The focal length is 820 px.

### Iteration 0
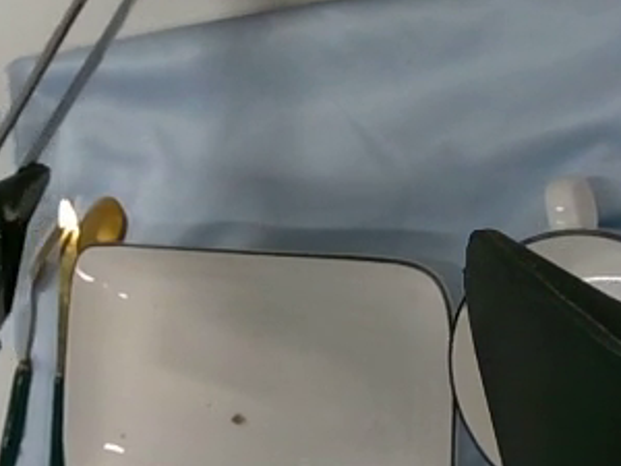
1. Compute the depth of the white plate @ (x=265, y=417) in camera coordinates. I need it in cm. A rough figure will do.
Roughly 44 centimeters

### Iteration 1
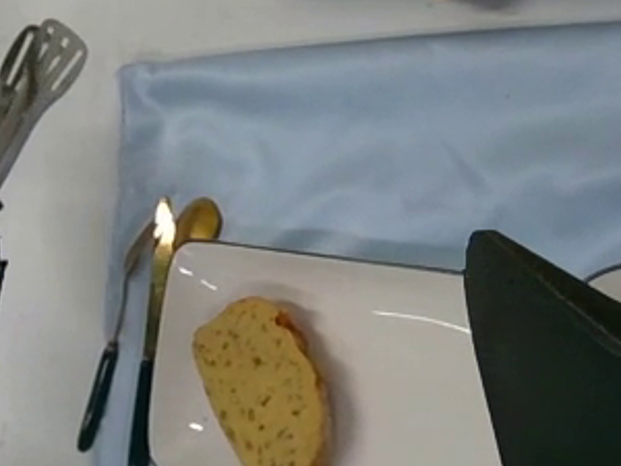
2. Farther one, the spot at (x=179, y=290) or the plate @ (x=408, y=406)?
The spot at (x=179, y=290)
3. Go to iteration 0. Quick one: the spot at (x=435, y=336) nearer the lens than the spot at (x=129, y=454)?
Yes
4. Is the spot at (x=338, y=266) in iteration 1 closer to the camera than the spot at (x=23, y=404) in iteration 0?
Yes
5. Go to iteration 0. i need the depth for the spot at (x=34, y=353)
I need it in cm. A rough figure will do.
Roughly 55 centimeters
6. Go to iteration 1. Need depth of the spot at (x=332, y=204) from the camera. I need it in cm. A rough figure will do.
Roughly 50 centimeters
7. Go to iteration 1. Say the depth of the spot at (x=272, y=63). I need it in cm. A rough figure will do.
Roughly 53 centimeters
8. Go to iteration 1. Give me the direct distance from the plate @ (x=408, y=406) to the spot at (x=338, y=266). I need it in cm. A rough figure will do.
Roughly 9 centimeters
